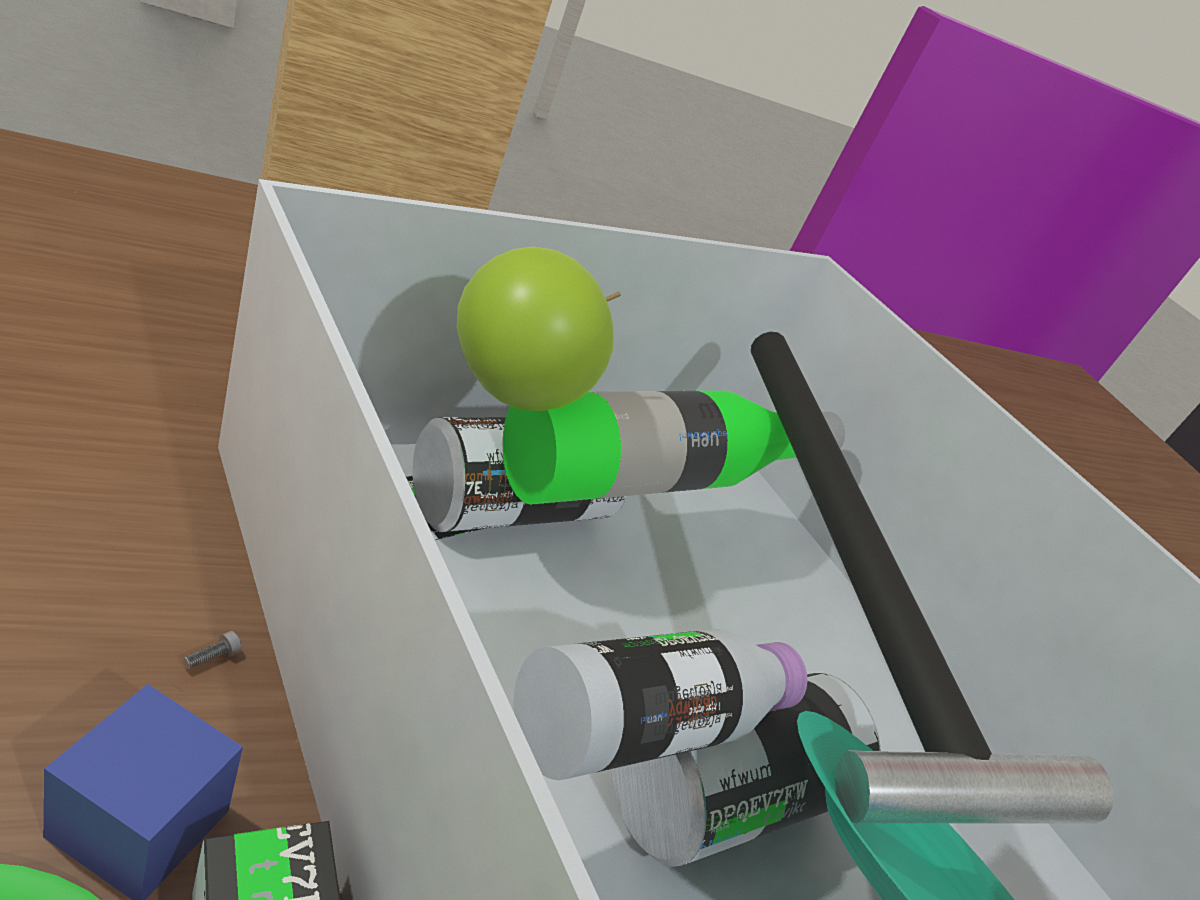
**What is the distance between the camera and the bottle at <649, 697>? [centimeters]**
33.5 cm

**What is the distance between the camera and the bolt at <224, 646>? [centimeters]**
41.8 cm

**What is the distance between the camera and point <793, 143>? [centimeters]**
445.2 cm

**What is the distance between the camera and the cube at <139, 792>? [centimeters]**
31.7 cm

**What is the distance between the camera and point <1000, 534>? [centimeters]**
54.7 cm

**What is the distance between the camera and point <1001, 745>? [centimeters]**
55.0 cm

